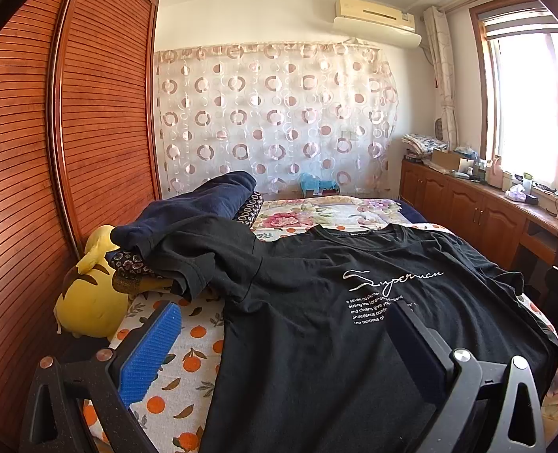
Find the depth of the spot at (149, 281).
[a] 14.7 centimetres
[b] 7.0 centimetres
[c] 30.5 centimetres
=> c
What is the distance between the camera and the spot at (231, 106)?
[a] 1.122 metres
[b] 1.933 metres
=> b
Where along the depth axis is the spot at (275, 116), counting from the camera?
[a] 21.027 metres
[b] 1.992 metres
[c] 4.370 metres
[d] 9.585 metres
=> b
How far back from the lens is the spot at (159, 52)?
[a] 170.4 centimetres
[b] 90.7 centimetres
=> a
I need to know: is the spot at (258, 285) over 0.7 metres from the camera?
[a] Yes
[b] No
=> b
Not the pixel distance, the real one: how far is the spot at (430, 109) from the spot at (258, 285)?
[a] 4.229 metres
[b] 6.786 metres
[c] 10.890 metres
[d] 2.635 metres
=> d
